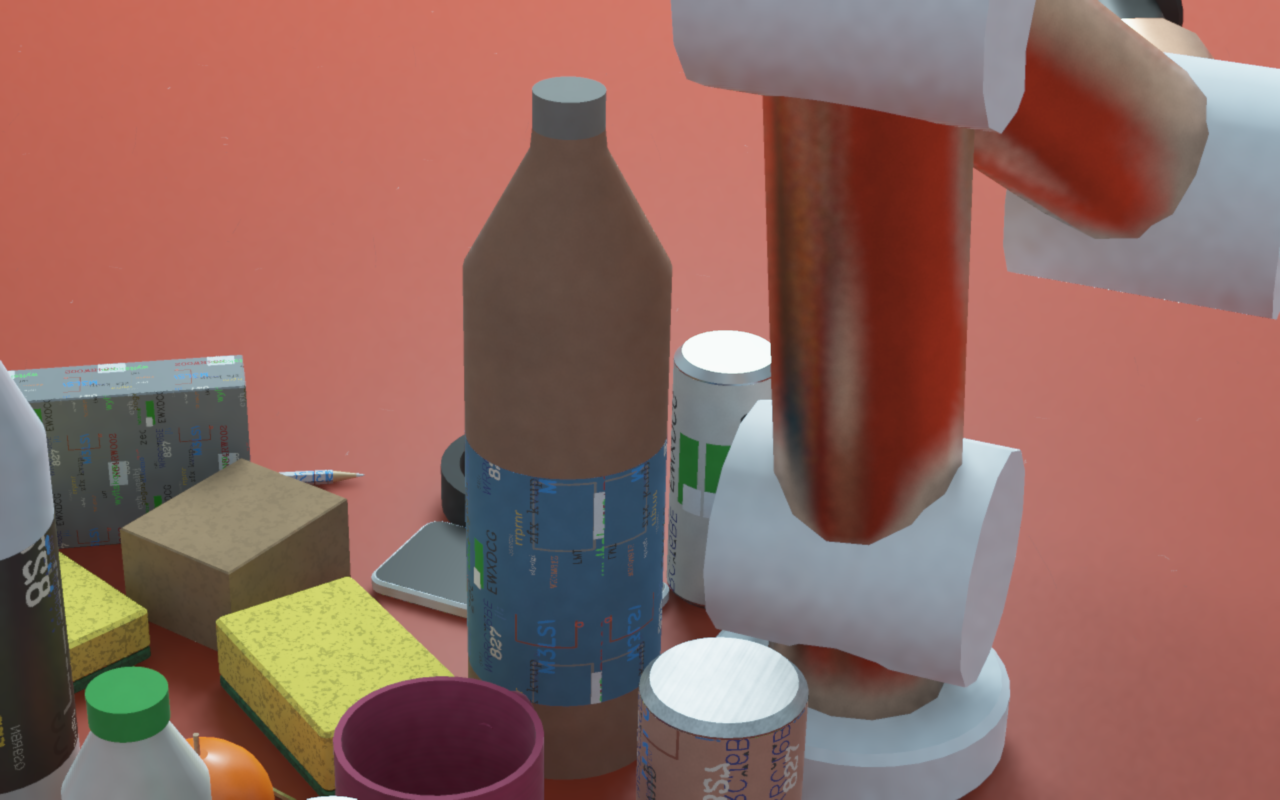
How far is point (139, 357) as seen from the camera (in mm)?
1420

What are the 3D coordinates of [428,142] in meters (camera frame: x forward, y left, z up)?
(1.734, 0.154, 0.188)

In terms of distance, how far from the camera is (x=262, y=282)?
1.517 m

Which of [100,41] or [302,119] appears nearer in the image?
[302,119]

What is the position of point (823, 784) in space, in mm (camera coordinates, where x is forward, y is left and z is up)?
(1033, -80, -167)

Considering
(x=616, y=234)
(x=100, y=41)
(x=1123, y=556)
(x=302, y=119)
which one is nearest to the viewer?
(x=616, y=234)

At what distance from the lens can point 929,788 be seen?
1.038 meters

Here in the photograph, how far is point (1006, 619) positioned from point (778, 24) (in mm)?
446

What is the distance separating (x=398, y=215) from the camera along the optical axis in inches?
63.60

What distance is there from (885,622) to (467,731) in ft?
0.613

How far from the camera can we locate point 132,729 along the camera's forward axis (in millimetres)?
865

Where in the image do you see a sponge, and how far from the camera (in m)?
(314,667), 1.071 m

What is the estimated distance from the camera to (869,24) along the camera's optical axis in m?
0.824

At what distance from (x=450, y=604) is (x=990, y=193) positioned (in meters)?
0.651

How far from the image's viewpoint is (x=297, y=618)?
3.629 ft

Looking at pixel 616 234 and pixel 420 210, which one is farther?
pixel 420 210

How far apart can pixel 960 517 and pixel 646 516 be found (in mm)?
134

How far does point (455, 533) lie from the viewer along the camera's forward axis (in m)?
1.233
